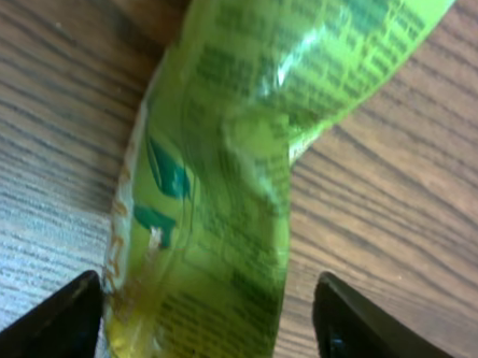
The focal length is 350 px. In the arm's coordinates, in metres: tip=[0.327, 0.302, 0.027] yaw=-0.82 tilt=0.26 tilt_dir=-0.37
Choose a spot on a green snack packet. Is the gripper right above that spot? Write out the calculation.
Green snack packet: at (299, 37)
Where the gripper would land: (206, 291)
Error right in the image ≈ 0.020 m
Error up in the image ≈ 0.065 m
Image right, in the arm's axes = (cos(yaw), sin(yaw)) = (cos(-0.82), sin(-0.82)) = (0.682, -0.731)
Image up, in the arm's axes = (-sin(yaw), cos(yaw)) = (0.731, 0.682)
Move = error right × image right + error up × image up = 0.020 × (0.682, -0.731) + 0.065 × (0.731, 0.682) = (0.061, 0.030) m
Target = tip + move = (0.327, 0.302) + (0.061, 0.030) = (0.388, 0.332) m
Length of the move = √(0.061² + 0.030²) = 0.068 m
Lined up (within 0.02 m)? 0.068 ≥ 0.02, so no
